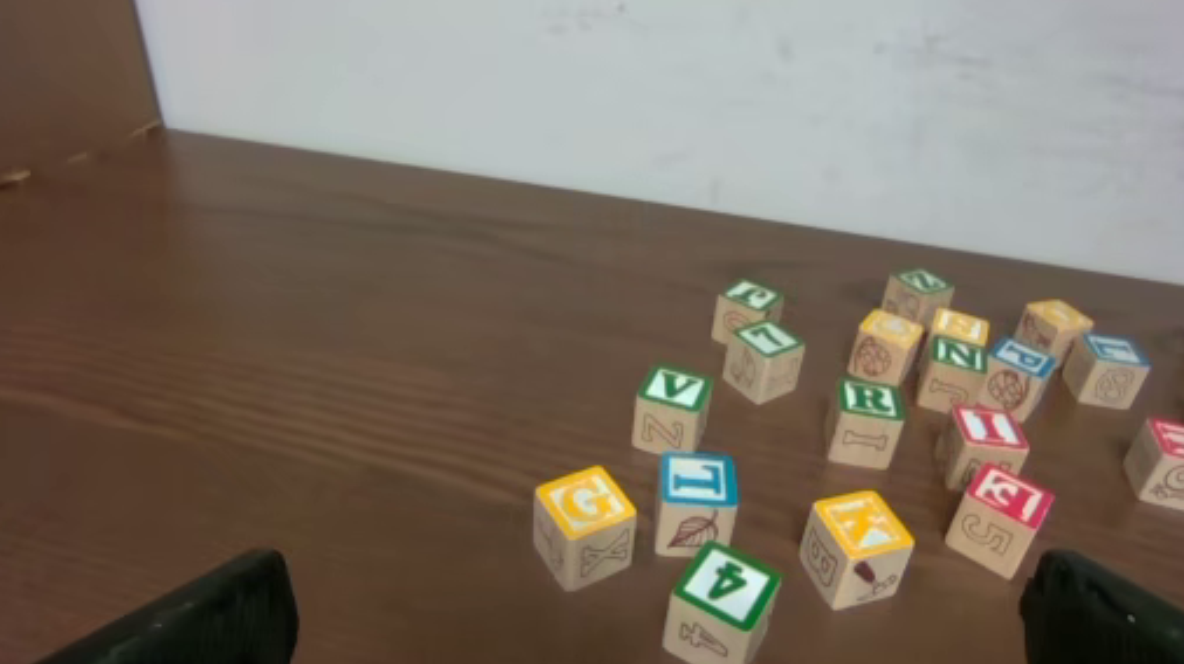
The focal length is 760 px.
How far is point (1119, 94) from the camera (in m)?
0.532
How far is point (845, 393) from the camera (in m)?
0.365
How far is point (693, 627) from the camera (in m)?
0.261
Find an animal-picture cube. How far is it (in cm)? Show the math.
Position in the image: (583, 508)
Endpoints: (566, 477), (603, 578)
Span in the image = √((603 - 566)² + (578 - 477)²) = 108 px
Real span ≈ 4.1 cm
Depth = focal length × real span / span in the image = 760 × 4.1 / 108 = 28.9 cm
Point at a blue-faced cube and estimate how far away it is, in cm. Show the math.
Position in the image: (1107, 368)
Endpoints: (1088, 403), (1121, 336)
Span in the image = √((1121 - 1088)² + (403 - 336)²) = 75 px
Real span ≈ 4.3 cm
Depth = focal length × real span / span in the image = 760 × 4.3 / 75 = 43.6 cm
